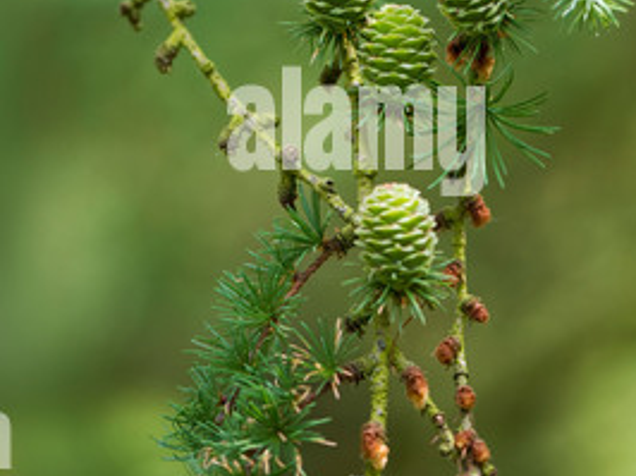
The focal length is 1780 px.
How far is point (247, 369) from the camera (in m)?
0.45
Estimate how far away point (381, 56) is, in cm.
45.1
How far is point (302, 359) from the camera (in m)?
0.44
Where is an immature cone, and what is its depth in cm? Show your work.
Location: (395, 235)
Edge pixels: (390, 182), (402, 290)
Size in the image = √((402 - 390)² + (290 - 182)²) = 109 px
Actual size ≈ 2.6 cm
Distance = focal length · actual size / size in the image = 1780 · 2.6 / 109 = 42.5 cm
